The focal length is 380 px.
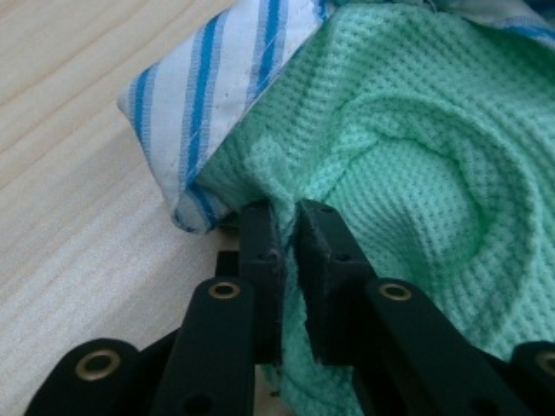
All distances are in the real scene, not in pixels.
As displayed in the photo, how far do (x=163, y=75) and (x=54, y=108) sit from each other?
0.210 feet

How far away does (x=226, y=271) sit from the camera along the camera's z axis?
8.2cm

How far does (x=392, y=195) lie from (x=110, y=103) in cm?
9.9

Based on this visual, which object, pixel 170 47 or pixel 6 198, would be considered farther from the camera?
pixel 170 47

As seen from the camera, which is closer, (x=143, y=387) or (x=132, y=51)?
(x=143, y=387)

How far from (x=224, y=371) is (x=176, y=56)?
7.2cm

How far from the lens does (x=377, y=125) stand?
4.19 inches

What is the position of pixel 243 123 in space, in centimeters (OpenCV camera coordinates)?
(-0.9, -2.1, 9.3)

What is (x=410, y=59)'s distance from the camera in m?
0.103

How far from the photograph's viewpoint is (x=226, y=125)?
89 mm

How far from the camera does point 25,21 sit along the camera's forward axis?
5.36 inches

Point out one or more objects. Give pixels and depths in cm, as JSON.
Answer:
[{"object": "mint garment", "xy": [441, 174], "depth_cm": 10.3}]

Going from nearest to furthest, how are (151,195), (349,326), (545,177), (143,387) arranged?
1. (143,387)
2. (349,326)
3. (545,177)
4. (151,195)

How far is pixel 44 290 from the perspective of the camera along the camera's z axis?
0.109 meters

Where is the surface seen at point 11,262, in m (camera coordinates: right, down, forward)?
(-0.082, 0.017, 0.110)

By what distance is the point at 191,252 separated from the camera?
11.4 cm

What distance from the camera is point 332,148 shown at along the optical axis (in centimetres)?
10.7

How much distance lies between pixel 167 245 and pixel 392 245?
6.7 centimetres
